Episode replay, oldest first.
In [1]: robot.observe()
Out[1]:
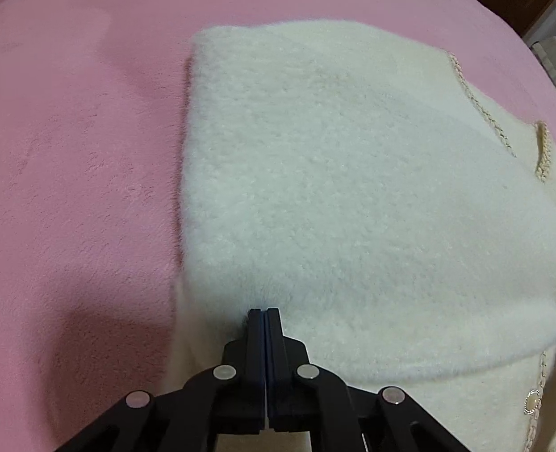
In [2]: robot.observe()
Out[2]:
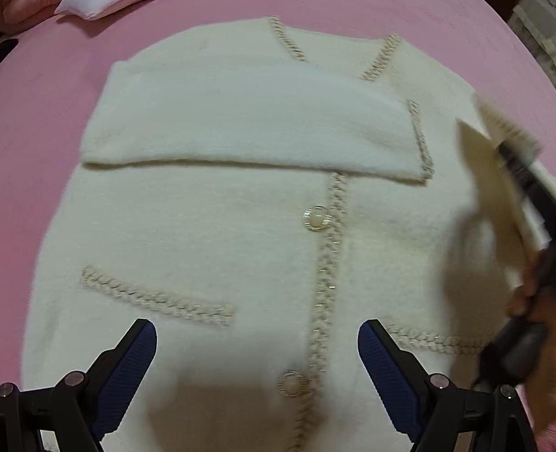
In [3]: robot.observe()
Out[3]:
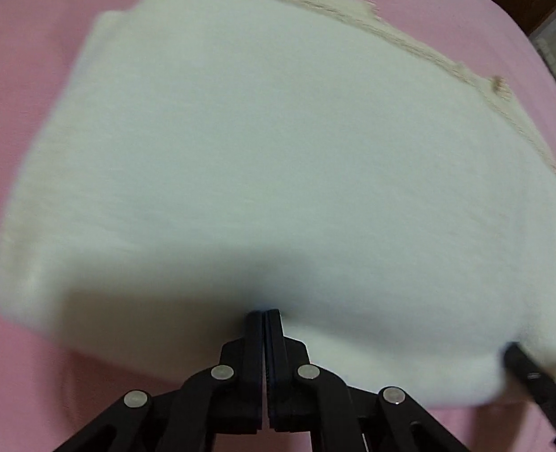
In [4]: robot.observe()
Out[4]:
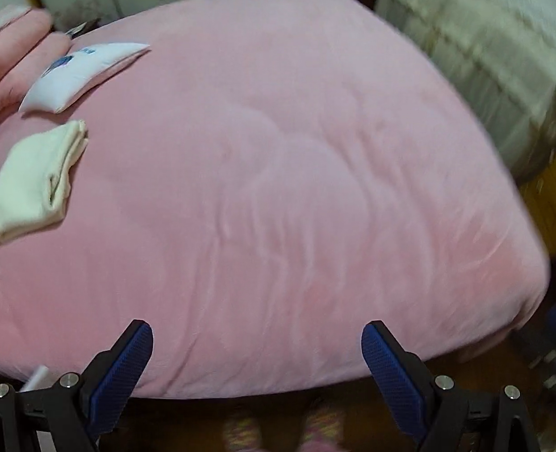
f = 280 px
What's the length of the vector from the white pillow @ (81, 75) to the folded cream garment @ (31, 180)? about 38.8 cm
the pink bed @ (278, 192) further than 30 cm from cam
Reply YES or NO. YES
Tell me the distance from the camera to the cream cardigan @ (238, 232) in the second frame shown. about 18.5 cm
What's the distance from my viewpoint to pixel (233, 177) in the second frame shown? about 19.9 cm
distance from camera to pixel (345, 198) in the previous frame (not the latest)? about 12.8 cm
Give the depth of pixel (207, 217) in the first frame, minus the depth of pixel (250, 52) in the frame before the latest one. -3.0 cm
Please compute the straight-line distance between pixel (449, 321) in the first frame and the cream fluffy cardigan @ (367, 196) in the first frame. about 8.0 cm
